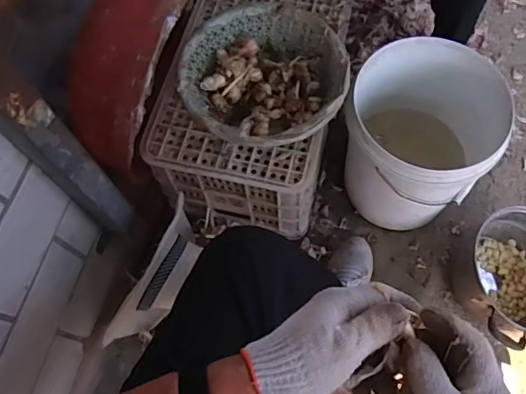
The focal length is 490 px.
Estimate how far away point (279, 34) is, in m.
0.99
